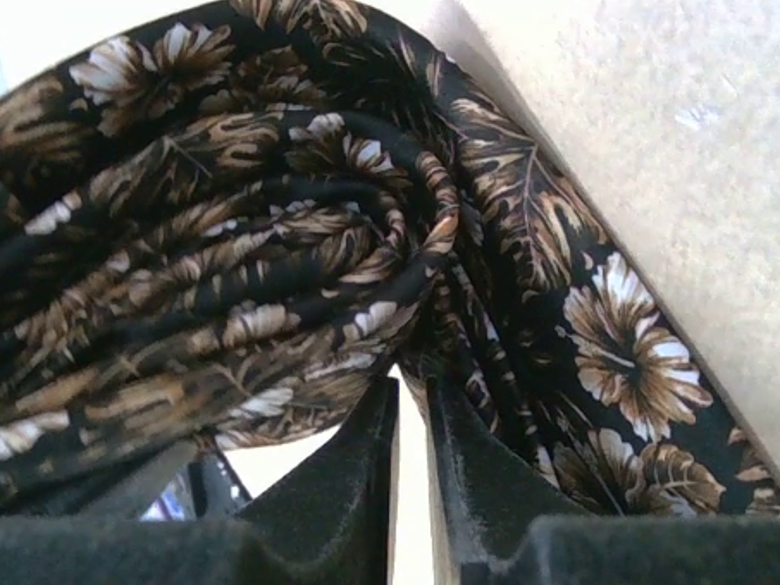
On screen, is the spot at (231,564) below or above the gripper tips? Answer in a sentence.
The spot at (231,564) appears below the gripper tips in the picture.

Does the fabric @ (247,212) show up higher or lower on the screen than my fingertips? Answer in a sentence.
In the shot, the fabric @ (247,212) appears higher than the fingertips.

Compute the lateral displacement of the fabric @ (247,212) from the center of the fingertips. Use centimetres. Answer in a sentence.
The horizontal offset in the image from the tool tip to the fabric @ (247,212) is 2.6 centimetres to the left.

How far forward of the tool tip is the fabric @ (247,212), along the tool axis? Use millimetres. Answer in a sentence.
The remaining forward travel before the fingers are even with the fabric @ (247,212) is 6 millimetres.

